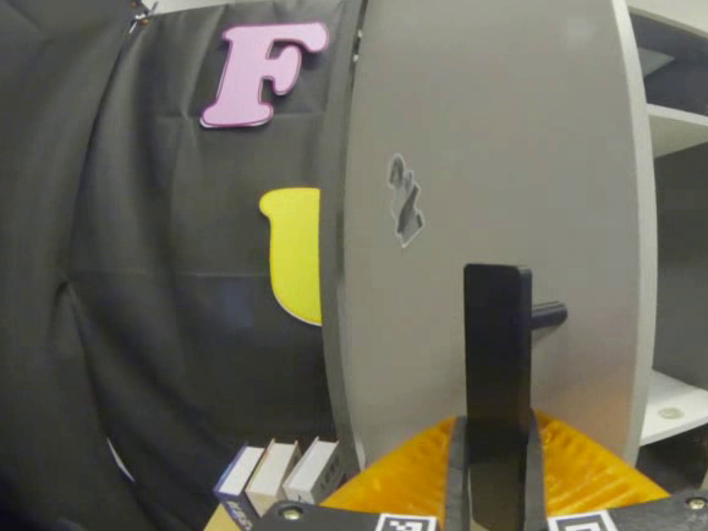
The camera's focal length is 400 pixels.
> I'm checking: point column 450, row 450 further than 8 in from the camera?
nope
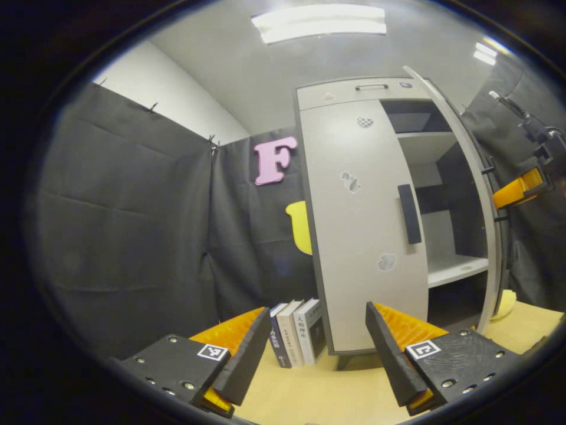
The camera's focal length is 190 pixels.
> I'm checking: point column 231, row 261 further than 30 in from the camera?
yep
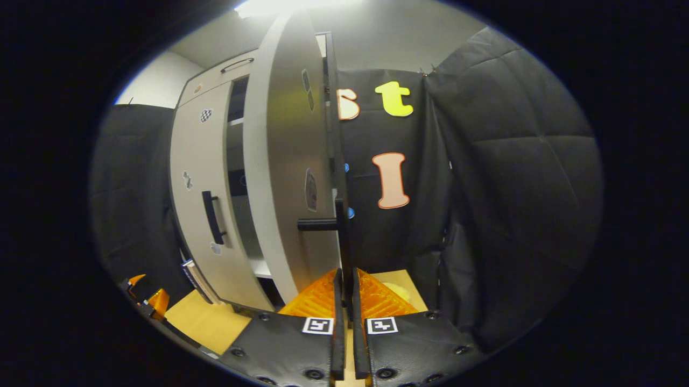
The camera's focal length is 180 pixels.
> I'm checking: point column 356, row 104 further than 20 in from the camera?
yep
